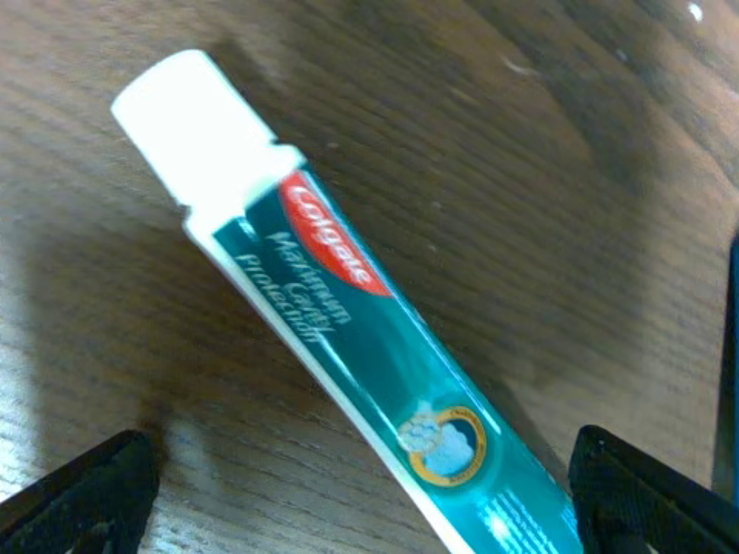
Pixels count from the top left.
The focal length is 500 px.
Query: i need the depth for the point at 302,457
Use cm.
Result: 10.3 centimeters
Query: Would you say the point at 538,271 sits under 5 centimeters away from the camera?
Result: no
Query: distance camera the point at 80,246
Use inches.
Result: 3.5 inches
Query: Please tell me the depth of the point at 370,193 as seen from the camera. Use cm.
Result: 9.8 centimeters
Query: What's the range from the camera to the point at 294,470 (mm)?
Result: 103 millimeters
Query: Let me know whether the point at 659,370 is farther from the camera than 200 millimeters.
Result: no
